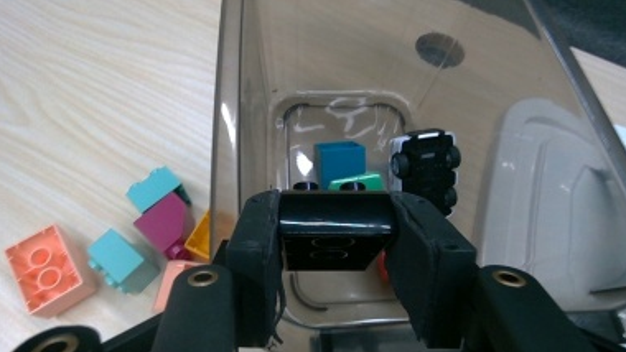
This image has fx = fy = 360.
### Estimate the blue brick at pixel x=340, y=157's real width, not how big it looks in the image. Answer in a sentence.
From the image, the width of the blue brick at pixel x=340, y=157 is estimated at 1.3 in.

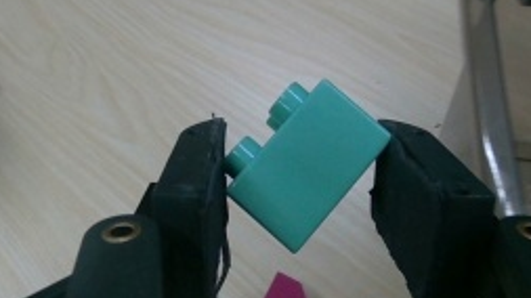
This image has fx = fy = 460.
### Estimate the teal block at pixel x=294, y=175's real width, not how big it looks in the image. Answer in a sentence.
From the image, the width of the teal block at pixel x=294, y=175 is estimated at 0.7 in.

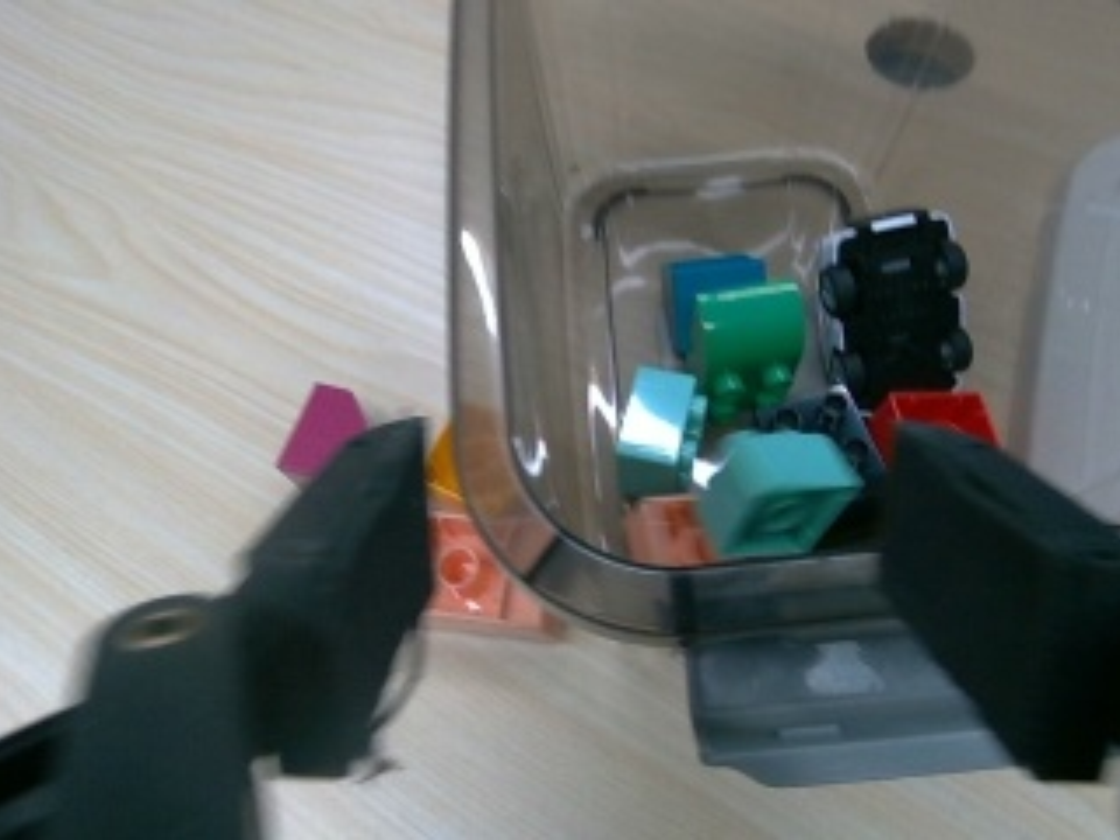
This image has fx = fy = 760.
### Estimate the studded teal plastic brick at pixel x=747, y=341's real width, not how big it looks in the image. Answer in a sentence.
From the image, the width of the studded teal plastic brick at pixel x=747, y=341 is estimated at 1.3 in.

